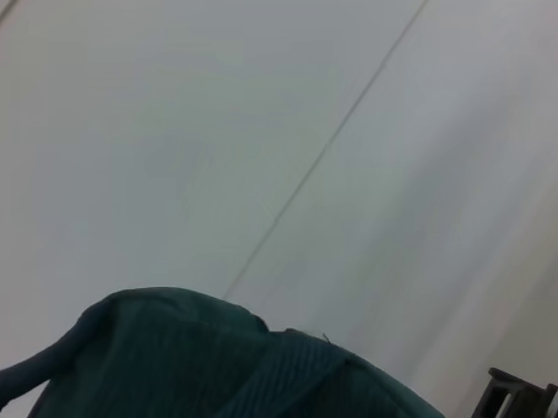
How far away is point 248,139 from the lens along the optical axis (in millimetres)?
644

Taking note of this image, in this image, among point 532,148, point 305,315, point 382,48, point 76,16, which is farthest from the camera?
point 532,148

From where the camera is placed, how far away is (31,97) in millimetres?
463

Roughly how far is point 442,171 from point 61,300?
576mm

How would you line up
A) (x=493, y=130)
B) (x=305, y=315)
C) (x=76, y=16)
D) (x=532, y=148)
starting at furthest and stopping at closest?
(x=532, y=148) → (x=493, y=130) → (x=305, y=315) → (x=76, y=16)

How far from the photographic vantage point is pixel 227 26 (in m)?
0.564

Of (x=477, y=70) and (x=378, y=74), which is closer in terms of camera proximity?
(x=378, y=74)

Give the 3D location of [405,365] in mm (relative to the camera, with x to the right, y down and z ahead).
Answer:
(209, 261, 1257)

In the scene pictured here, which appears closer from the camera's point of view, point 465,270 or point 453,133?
point 453,133

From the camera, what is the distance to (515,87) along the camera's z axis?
1.030 meters

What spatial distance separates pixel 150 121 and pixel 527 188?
0.899 metres

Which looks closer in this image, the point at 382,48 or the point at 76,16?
the point at 76,16

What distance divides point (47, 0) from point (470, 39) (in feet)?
1.833

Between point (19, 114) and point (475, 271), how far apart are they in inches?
38.68

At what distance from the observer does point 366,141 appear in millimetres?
800

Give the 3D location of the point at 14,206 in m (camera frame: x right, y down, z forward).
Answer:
(-0.176, -0.002, 0.489)

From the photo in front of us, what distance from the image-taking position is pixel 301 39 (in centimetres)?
63.8

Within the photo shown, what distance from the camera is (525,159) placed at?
1.205m

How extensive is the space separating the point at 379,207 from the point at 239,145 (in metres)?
0.305

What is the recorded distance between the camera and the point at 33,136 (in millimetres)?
477

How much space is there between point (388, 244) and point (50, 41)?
0.603 meters

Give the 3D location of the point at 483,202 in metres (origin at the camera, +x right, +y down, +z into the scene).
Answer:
(0.312, -0.009, 1.162)

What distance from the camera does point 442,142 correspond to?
0.942m
